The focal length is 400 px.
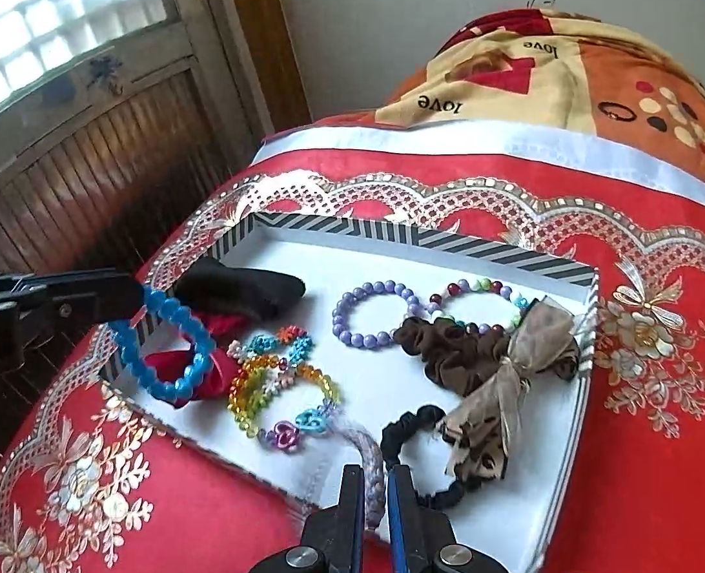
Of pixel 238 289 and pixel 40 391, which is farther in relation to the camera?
pixel 40 391

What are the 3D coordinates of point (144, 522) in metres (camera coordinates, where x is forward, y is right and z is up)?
(0.204, -0.142, -0.147)

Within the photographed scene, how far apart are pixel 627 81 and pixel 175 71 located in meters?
0.679

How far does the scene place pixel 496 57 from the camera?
48.8 centimetres

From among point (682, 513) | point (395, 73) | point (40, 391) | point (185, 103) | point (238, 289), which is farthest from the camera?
point (395, 73)

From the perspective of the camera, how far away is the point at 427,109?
448 millimetres

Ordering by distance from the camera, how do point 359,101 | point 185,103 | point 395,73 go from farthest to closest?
point 359,101, point 395,73, point 185,103

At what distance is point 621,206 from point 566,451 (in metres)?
0.264

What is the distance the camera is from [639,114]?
1.205ft

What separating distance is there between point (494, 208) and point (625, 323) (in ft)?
0.505

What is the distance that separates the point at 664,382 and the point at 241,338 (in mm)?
323

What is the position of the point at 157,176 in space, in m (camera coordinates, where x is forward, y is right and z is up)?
(0.588, -0.315, 0.197)

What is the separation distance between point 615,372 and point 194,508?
0.972 ft

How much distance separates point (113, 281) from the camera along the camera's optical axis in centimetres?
13.8

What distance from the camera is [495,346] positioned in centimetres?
22.9

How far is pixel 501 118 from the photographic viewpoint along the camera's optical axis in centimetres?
39.5

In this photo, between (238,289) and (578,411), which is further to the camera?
(238,289)

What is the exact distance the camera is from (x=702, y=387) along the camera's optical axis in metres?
0.198

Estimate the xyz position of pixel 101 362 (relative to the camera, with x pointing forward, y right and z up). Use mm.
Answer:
(341, -255, -62)

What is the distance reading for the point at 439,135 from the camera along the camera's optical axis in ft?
1.379

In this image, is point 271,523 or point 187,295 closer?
point 271,523

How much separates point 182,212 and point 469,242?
525mm

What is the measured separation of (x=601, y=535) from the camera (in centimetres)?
15.0
